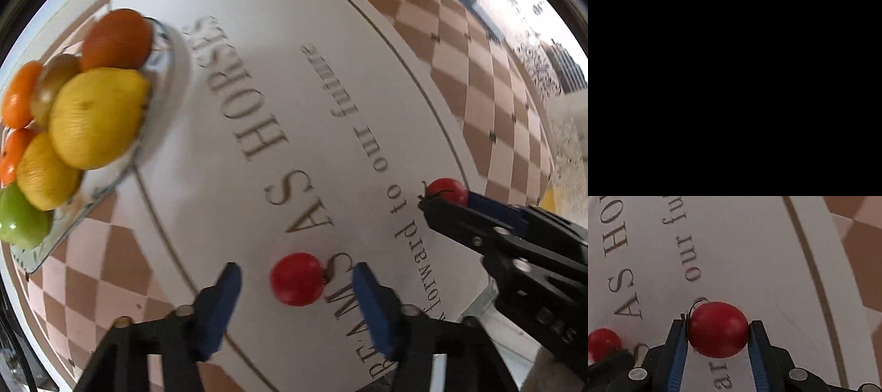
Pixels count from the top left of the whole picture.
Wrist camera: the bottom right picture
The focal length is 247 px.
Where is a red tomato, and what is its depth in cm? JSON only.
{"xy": [717, 329], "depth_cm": 11.0}
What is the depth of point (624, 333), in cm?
17.9
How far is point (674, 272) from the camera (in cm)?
17.0
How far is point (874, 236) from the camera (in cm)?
12.6
